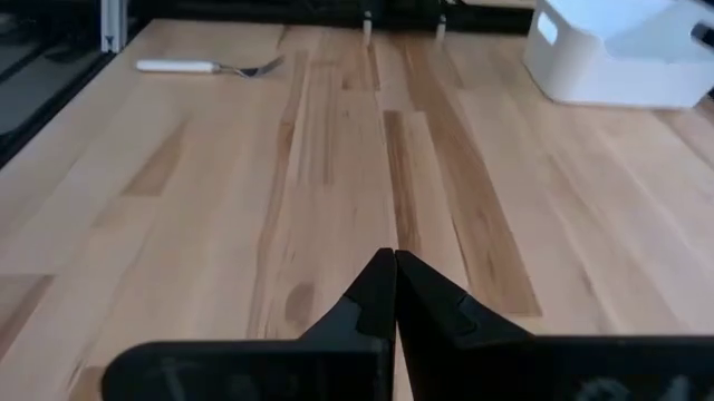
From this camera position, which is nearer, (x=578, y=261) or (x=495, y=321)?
(x=495, y=321)

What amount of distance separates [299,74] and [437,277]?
390 mm

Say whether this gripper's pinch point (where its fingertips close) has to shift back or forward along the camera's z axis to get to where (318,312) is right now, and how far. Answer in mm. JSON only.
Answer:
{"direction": "forward", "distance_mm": 111}

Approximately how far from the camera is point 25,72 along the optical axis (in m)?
0.390

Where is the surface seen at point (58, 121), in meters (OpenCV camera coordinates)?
(-0.287, -0.074, 0.337)

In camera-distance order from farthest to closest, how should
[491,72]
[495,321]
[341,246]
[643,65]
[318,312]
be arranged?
[491,72], [643,65], [341,246], [318,312], [495,321]

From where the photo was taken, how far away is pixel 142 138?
1.069 feet

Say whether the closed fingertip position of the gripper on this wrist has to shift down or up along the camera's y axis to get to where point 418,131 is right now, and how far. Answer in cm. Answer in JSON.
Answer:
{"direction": "up", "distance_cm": 8.7}

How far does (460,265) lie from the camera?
0.250m

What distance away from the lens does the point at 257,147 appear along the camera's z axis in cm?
32.6

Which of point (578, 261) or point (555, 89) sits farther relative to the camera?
point (555, 89)

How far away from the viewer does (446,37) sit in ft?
1.722

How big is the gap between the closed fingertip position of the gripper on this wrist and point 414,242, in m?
0.155

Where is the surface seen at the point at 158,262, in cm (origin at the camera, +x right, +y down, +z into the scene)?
(-13.5, 4.1, 23.8)

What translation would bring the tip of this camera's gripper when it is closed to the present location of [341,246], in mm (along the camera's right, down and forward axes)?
(-26, 14, 147)

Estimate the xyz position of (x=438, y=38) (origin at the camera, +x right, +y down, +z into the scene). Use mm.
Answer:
(109, -235, 519)

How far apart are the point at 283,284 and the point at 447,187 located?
0.156 meters

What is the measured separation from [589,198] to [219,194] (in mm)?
306

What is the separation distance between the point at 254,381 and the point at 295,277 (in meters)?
0.206

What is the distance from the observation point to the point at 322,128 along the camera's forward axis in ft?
1.157

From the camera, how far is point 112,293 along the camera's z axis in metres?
0.221

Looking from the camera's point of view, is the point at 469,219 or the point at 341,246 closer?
the point at 341,246

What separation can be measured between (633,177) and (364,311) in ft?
1.184

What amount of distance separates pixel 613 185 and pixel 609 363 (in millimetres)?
347

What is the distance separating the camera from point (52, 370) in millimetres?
189

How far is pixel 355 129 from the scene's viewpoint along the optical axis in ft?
1.162

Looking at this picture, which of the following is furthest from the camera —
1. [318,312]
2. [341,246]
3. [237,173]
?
[237,173]
